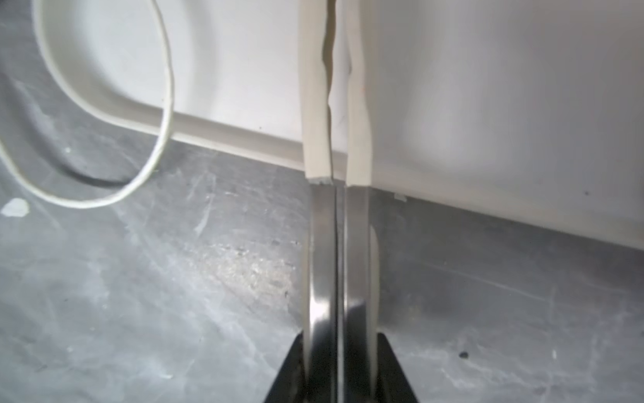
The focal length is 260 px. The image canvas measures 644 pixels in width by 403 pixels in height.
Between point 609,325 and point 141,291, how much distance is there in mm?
217

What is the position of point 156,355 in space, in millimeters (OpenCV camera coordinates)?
(-81, 70, 134)

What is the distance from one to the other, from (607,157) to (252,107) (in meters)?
0.146

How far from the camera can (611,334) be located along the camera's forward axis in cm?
11.1

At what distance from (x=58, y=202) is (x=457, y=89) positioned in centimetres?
17.8

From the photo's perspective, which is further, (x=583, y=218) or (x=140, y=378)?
(x=140, y=378)

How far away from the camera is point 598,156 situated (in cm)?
9.9

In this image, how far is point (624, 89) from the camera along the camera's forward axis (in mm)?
94

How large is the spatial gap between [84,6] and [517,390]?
0.244 m

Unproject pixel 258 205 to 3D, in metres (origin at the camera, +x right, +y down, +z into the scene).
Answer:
(-0.028, 0.001, 0.118)

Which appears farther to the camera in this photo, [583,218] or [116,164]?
[116,164]

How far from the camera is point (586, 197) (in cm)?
10.0

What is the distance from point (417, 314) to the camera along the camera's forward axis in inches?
4.65

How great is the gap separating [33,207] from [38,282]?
34mm

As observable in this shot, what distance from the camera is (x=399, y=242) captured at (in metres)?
0.114

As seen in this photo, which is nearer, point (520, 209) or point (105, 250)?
point (520, 209)

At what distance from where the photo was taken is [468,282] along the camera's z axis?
114mm

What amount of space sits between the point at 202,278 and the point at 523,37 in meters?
0.166

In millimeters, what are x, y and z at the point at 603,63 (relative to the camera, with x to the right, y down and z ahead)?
(110, -51, 94)

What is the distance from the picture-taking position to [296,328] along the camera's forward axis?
0.409 ft

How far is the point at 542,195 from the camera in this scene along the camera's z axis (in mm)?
102
